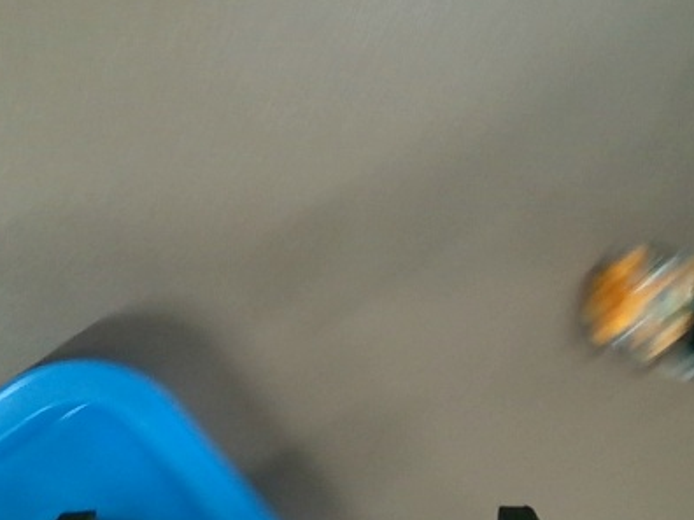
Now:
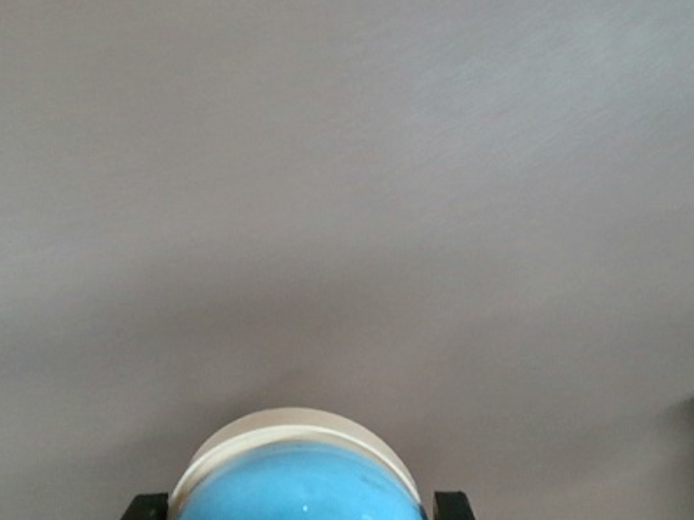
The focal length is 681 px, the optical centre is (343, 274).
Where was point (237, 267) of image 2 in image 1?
[577, 78]
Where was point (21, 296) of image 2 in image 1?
[383, 169]
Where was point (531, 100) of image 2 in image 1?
out of view
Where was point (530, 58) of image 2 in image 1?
out of view
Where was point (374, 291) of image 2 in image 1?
out of view
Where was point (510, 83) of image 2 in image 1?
out of view
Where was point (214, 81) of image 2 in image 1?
out of view
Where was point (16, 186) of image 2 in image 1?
[353, 59]
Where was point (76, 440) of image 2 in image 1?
[463, 291]
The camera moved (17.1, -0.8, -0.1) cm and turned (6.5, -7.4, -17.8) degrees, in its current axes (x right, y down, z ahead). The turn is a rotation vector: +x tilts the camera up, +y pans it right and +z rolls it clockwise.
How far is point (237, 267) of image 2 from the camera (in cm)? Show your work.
Match in image 1: (577, 78)
Lens distortion: small
Corrected for the turn = (577, 78) rotated by (-6.5, 7.4, 17.8) degrees = (713, 246)
Disparity in x = 713 - 237 = 476 px
Pixels from centre = 713 - 343 = 370 px
Depth = (focal length * move right - pixels from centre * move ahead) / disparity = (681 * 17.1 - 370 * (-0.1)) / 476 = (11645.1 - (-37)) / 476 = 11682.1 / 476 = 24.5 cm
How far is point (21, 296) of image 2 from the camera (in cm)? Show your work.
Match in image 1: (383, 169)
Lens distortion: small
Corrected for the turn = (383, 169) rotated by (-6.5, 7.4, 17.8) degrees = (489, 276)
Disparity in x = 489 - 21 = 468 px
Pixels from centre = 489 - 343 = 146 px
Depth = (focal length * move right - pixels from centre * move ahead) / disparity = (681 * 17.1 - 146 * (-0.1)) / 468 = (11645.1 - (-14.6)) / 468 = 11659.7 / 468 = 24.9 cm
